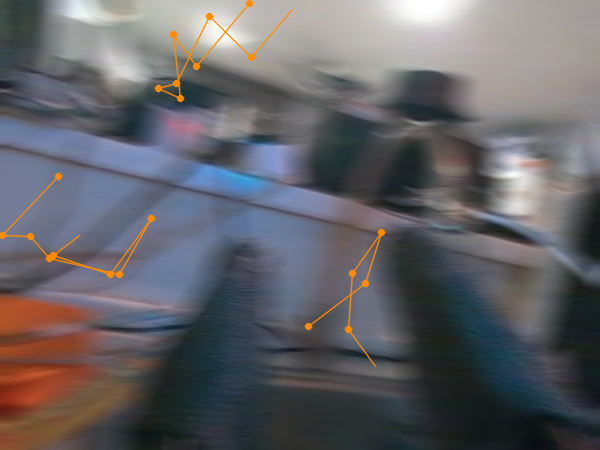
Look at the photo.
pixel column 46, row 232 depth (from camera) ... 47.8 cm
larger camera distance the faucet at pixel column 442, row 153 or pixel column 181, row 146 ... pixel column 181, row 146
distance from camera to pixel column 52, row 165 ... 47.9 cm
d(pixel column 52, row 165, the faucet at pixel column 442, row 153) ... 43.3 cm
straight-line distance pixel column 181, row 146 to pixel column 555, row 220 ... 52.6 cm
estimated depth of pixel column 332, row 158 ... 66.1 cm
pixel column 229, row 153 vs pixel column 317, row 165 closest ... pixel column 229, row 153
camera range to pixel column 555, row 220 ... 58.2 cm
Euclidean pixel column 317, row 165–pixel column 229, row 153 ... 18.1 cm
